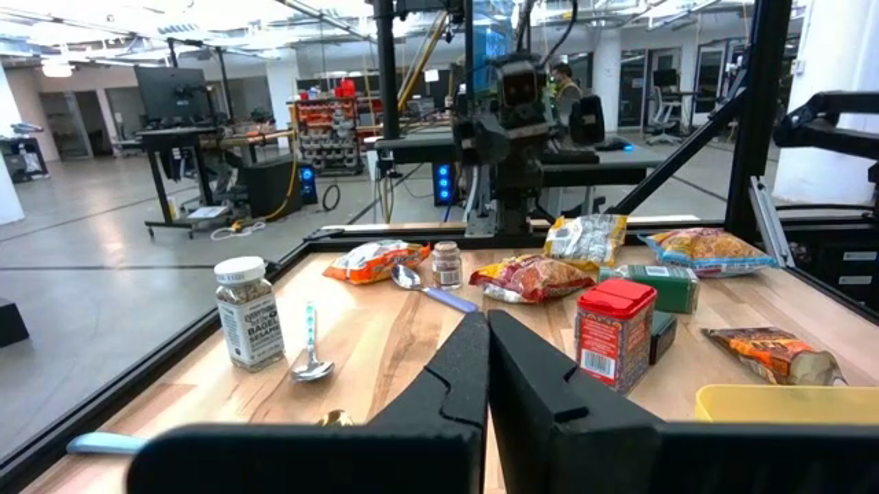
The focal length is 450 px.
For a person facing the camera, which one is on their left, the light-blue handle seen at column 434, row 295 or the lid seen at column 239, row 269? The light-blue handle
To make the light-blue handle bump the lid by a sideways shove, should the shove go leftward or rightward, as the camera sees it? Leftward
